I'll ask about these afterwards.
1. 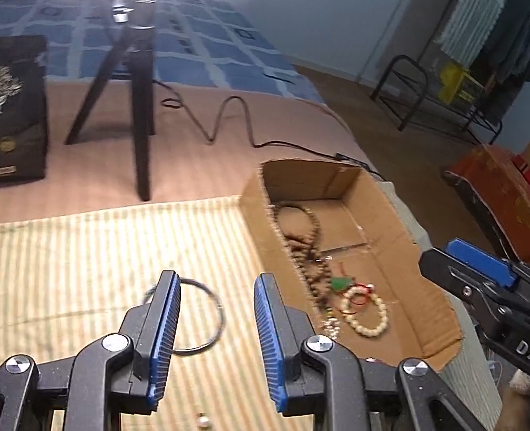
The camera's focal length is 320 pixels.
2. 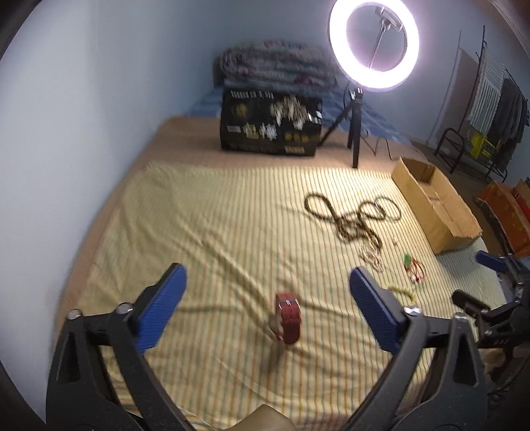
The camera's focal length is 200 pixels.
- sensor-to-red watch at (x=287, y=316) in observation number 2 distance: 0.182m
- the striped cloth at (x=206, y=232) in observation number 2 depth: 0.302m
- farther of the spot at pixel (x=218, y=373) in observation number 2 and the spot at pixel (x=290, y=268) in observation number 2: the spot at pixel (x=290, y=268) in observation number 2
